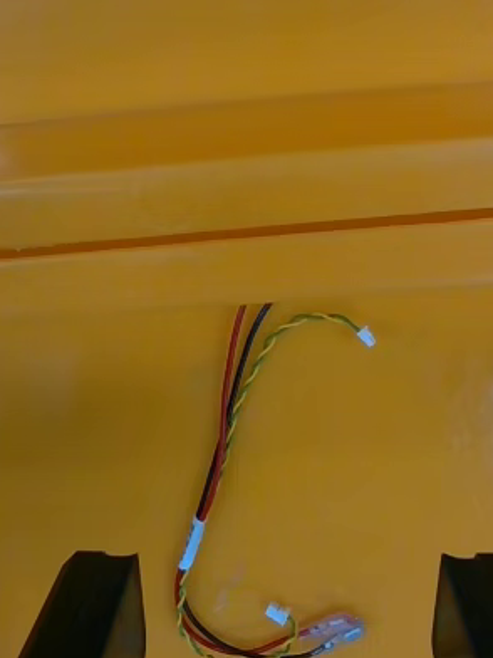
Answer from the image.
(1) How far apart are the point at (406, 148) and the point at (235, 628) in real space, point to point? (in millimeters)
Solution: I'd say 215 mm.
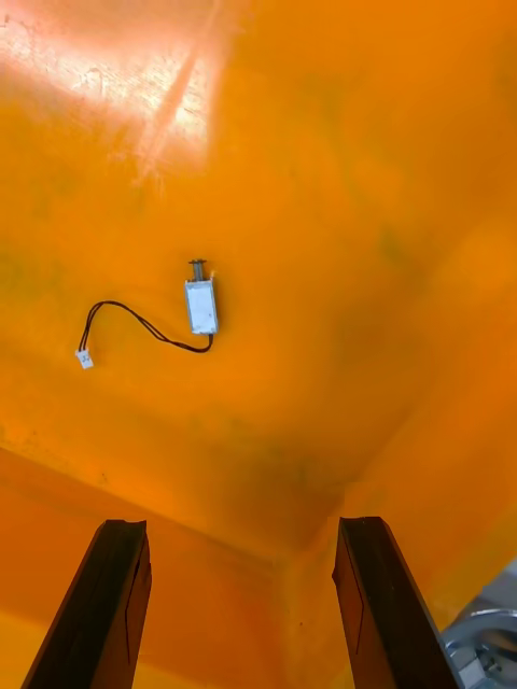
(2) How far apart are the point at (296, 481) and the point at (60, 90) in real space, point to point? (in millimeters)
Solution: I'd say 191 mm.
